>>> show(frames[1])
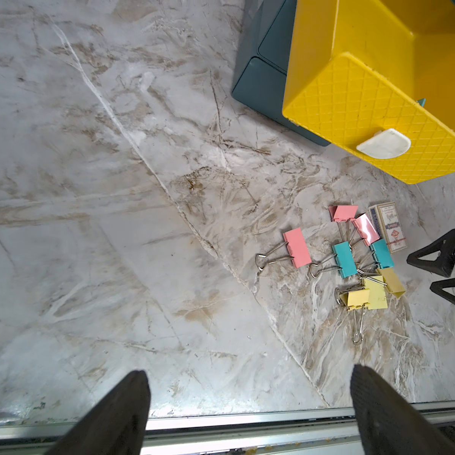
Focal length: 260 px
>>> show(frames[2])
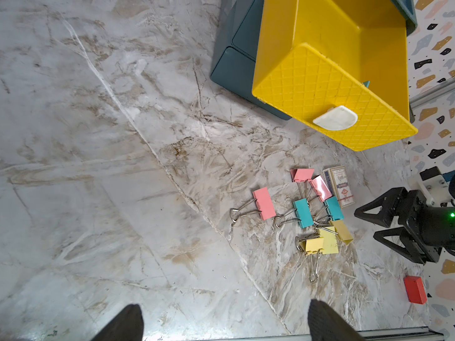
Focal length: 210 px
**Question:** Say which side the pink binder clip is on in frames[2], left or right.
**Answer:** Right.

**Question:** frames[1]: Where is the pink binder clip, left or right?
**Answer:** Right.

